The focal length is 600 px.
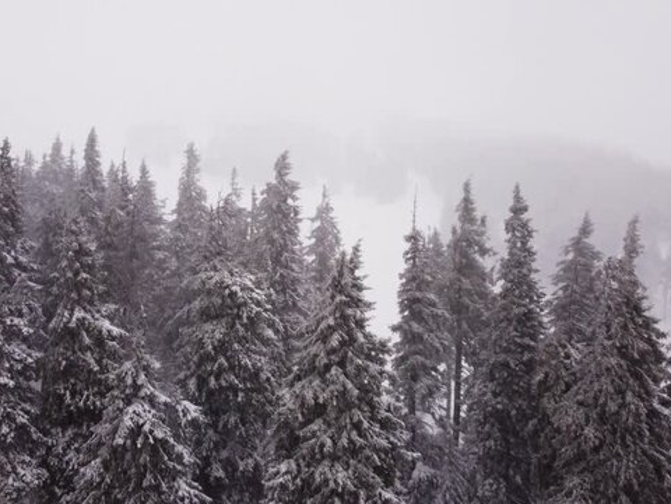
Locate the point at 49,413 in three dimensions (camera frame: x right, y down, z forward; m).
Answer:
(-9.93, 5.61, 20.39)

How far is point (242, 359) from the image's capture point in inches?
870

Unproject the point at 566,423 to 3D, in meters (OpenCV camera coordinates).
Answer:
(7.99, 5.92, 21.03)

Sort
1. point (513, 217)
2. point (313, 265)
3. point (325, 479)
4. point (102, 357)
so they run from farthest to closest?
point (313, 265)
point (513, 217)
point (102, 357)
point (325, 479)

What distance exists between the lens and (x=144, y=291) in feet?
103

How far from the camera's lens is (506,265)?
28.1 m

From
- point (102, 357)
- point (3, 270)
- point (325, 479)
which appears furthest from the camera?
point (3, 270)

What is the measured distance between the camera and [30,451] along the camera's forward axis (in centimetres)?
2114

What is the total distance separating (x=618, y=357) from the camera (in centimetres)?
2052

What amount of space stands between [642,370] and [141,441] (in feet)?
54.5

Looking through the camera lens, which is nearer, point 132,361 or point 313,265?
point 132,361

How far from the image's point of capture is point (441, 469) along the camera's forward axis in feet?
90.2

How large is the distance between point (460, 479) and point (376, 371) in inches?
495

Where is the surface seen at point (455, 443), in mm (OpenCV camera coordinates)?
(5884, 9419, 29799)

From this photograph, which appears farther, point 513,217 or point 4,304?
point 513,217

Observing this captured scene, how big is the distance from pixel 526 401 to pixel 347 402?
40.2 ft

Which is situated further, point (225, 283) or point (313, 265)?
point (313, 265)

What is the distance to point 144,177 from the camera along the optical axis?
4482cm

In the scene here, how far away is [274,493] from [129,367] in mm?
5819

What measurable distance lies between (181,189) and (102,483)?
105 feet

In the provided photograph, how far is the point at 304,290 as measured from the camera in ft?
110

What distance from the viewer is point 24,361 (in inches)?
834

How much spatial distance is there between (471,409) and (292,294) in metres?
10.0
